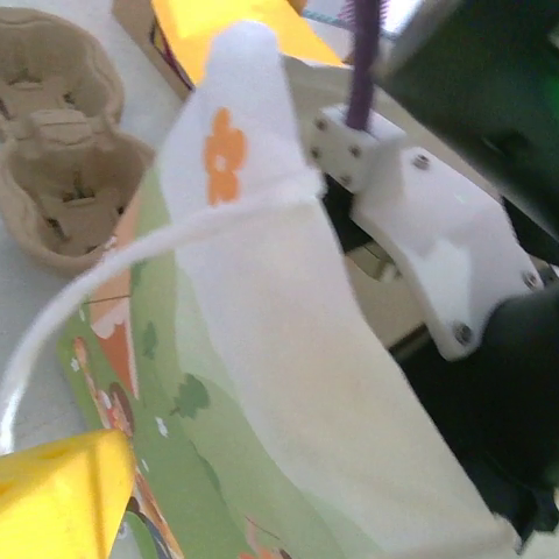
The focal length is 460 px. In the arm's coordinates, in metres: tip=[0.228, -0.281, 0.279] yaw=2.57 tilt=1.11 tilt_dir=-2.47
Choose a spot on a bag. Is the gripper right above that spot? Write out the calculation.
Bag: pixel (285, 441)
Going straight down, the gripper lands at: (351, 454)
Gap right in the picture ≈ -0.004 m
Gap up in the picture ≈ 0.007 m
Picture right, in the arm's axes = (cos(yaw), sin(yaw)) = (cos(2.57), sin(2.57)) = (-0.841, 0.541)
Picture up, in the arm's axes = (-sin(yaw), cos(yaw)) = (-0.541, -0.841)
Move = gap right × picture right + gap up × picture up = -0.004 × (-0.841, 0.541) + 0.007 × (-0.541, -0.841) = (0.000, -0.008) m
Goal = tip + move = (0.228, -0.281) + (0.000, -0.008) = (0.228, -0.289) m
Distance to move = √(0.000² + (-0.008)²) = 0.008 m
Lined up (within 0.02 m)? 0.008 < 0.02, so yes
